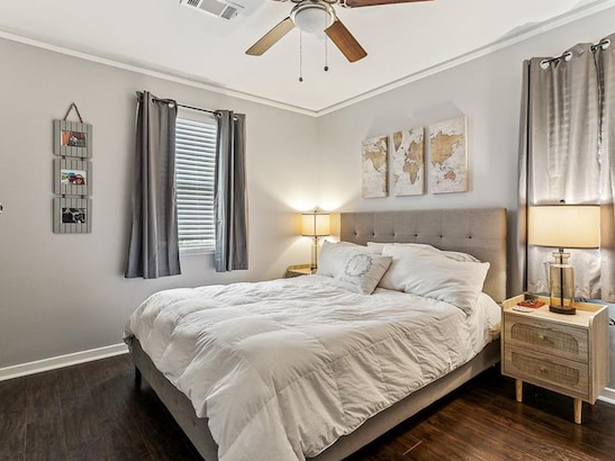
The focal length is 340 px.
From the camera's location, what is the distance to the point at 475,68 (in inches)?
124

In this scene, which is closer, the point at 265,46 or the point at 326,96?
the point at 265,46

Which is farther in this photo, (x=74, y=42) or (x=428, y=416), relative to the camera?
(x=74, y=42)

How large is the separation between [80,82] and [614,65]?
13.5ft

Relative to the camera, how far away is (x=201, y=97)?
12.2 ft

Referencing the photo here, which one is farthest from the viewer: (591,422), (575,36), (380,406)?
(575,36)

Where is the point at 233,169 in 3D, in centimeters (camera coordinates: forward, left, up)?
(383, 85, 70)

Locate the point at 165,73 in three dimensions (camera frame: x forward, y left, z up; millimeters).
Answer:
(3404, 1448, 1599)

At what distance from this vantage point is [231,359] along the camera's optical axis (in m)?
1.50

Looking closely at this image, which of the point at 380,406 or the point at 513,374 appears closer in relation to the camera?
the point at 380,406

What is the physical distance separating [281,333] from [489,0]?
8.44 feet

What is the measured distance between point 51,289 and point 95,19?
7.24ft

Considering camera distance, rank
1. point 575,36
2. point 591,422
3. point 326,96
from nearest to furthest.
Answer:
point 591,422 → point 575,36 → point 326,96

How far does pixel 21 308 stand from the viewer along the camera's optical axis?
2.71m

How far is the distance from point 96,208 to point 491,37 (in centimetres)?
374

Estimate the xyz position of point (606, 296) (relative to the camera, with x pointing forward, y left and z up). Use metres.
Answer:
(2.35, -2.00, -0.44)

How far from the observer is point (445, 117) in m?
3.35

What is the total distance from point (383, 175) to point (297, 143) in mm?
1357

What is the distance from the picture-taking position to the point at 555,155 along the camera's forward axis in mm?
2588

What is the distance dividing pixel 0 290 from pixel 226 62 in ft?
8.99

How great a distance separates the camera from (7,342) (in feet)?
8.67

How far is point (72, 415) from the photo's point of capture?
7.04ft

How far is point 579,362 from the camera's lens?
2113mm
